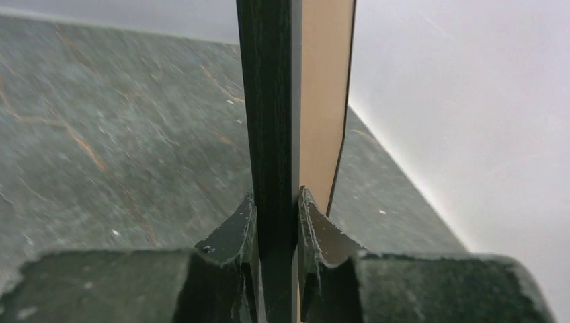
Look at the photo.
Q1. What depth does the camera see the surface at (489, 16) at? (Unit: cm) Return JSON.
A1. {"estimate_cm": 50.8}

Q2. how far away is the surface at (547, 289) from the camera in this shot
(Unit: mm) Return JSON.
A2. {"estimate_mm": 486}

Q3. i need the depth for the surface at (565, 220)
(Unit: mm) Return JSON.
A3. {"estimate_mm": 463}

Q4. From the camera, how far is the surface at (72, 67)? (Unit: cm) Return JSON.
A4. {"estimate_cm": 39.3}

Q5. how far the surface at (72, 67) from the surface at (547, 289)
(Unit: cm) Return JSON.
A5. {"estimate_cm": 81.4}

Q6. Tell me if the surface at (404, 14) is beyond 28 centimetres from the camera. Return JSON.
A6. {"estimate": true}

